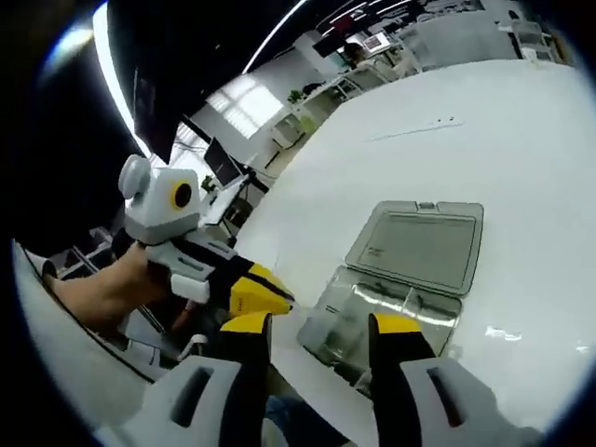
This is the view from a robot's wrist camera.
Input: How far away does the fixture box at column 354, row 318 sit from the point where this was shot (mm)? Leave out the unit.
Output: 237
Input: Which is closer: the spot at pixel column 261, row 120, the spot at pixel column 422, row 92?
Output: spot at pixel column 422, row 92
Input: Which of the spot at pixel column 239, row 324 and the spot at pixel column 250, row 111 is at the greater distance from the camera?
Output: spot at pixel column 250, row 111
